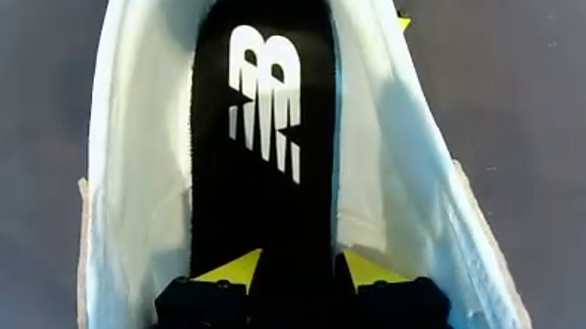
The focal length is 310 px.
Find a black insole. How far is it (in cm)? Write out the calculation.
Location: (263, 61)
Edges: (194, 205), (332, 205)
Span in the image = 332 - 194 = 138 px
Physical span: about 5.5 cm
Distance from the camera = focal length * physical span / span in the image = 310 * 5.5 / 138 = 12.4 cm
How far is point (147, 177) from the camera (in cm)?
9.4
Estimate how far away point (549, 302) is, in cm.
15.8
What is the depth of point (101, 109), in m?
0.068
